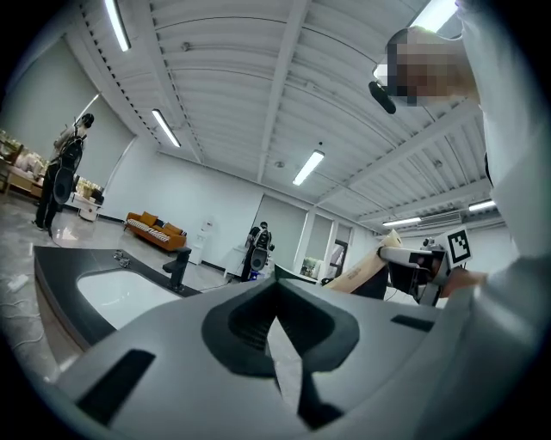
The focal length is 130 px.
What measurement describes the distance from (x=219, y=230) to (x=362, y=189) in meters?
3.88

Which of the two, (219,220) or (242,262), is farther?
(219,220)

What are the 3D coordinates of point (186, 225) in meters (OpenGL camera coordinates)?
(-2.524, -0.203, -3.271)

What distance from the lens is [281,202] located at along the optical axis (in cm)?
404.8

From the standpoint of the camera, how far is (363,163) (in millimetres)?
2032

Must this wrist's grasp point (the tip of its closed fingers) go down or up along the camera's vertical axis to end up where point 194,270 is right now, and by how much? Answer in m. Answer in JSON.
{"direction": "down", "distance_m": 1.093}

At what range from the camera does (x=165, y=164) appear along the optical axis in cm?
331.7

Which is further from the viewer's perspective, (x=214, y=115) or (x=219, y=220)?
(x=219, y=220)

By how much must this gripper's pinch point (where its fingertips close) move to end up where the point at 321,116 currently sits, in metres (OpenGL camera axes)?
(0.643, 1.497, -1.386)

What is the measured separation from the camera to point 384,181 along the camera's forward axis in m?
2.20

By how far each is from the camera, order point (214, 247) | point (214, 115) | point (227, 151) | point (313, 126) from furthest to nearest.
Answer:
point (214, 247), point (227, 151), point (214, 115), point (313, 126)

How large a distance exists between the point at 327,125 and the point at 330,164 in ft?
2.94

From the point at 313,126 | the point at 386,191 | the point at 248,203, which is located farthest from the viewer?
the point at 248,203

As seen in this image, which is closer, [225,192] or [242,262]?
[242,262]

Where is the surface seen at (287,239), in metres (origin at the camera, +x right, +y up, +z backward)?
(0.383, -0.635, -3.889)

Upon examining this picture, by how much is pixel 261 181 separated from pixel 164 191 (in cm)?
301.2

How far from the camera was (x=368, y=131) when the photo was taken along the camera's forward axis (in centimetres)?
142.8

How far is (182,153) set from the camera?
337.6cm

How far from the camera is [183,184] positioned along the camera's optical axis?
134.16 inches

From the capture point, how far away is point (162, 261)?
211.4 cm

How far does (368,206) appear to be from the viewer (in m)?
3.34

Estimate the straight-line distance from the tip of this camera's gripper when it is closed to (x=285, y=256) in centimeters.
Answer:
384.6

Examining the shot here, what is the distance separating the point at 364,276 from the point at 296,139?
2.40 m

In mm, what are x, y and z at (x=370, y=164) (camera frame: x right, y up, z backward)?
(1749, 994, -1972)

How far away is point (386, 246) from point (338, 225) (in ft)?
14.97

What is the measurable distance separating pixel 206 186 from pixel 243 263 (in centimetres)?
248.4

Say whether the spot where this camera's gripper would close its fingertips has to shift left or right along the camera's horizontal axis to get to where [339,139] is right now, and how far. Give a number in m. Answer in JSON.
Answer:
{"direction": "right", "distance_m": 1.018}
